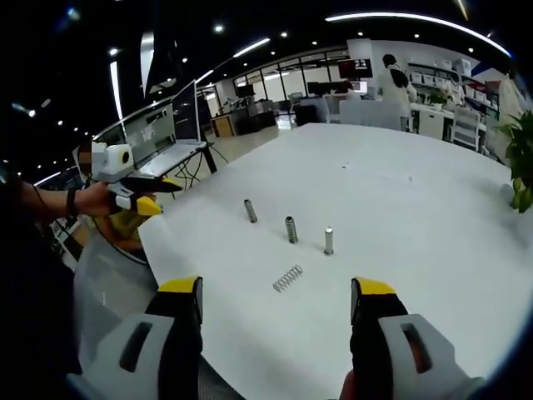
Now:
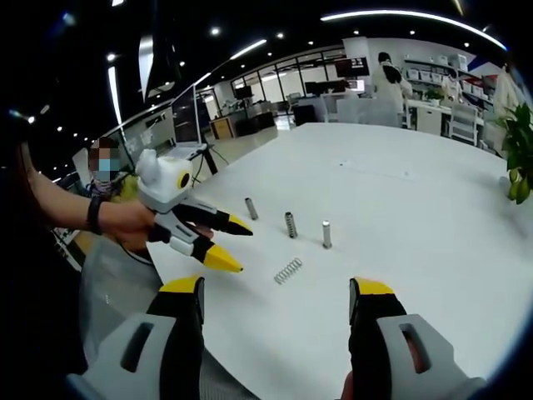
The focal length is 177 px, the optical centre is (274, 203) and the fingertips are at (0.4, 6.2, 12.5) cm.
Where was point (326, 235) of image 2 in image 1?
[328, 242]
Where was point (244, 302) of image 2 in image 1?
[242, 309]
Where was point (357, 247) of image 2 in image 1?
[359, 253]
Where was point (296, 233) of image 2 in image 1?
[297, 238]
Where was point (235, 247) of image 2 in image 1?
[233, 251]
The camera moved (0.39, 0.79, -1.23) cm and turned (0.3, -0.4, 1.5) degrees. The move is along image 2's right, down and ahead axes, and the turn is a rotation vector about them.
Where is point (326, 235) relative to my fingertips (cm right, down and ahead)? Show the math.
Match in image 1: (328, 242)
Lens distortion: small
With the camera's turn undone = (328, 242) rotated by (-0.3, 0.4, -1.5) degrees = (330, 242)
Parallax in y = 242 - 235 = 7 px, too small to triangulate
Depth by eye ≈ 28.6 cm
Right of the camera ≈ 8.8 cm
Down from the camera ≈ 5.4 cm
Offset = (right, down, depth) - fingertips = (8.8, 5.4, 28.6) - (0.4, 6.2, 12.5) = (8.4, -0.8, 16.1) cm
Would closing now pinch that exact spot? no
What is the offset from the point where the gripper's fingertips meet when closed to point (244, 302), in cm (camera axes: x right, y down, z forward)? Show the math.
Match in image 1: (242, 309)
Lens distortion: too large to triangulate
Depth by eye ≈ 25.0 cm
Right of the camera ≈ -4.8 cm
Down from the camera ≈ 16.0 cm
Offset = (right, down, depth) - fingertips = (-4.8, 16.0, 25.0) - (0.4, 6.2, 12.5) = (-5.2, 9.8, 12.5) cm
Would closing now pinch that exact spot? no
